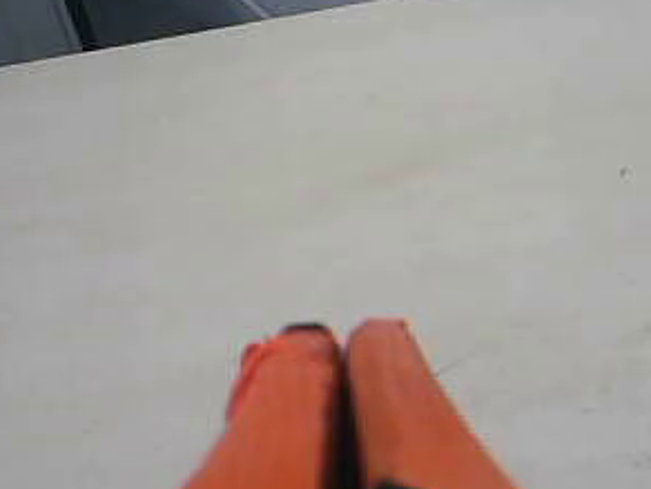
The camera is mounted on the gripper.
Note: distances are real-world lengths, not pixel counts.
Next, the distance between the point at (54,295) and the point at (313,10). 38.3 centimeters
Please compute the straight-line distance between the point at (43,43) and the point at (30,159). 38.6 centimeters
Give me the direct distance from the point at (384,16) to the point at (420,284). 29.0 centimeters
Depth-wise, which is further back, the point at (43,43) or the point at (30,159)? the point at (43,43)
